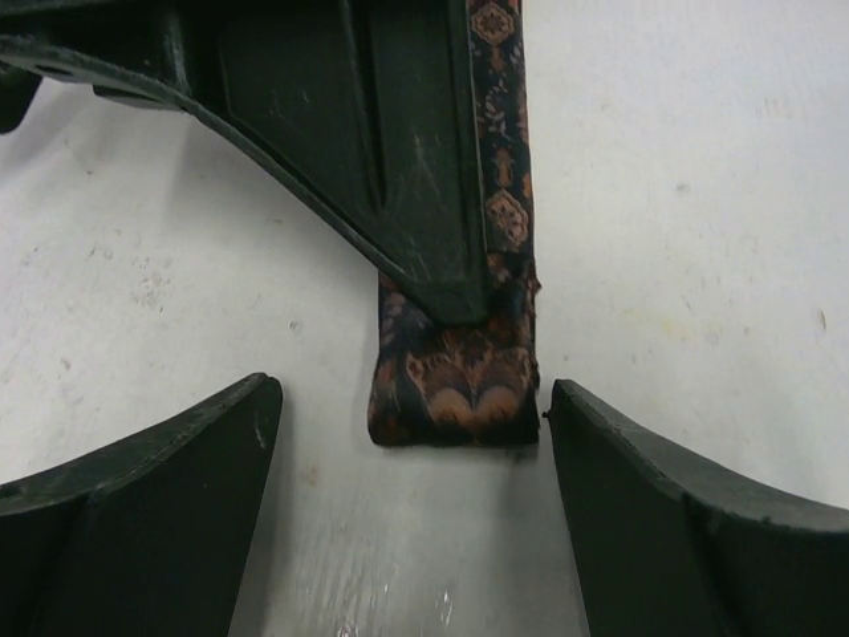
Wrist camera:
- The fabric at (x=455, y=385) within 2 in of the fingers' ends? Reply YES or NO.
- YES
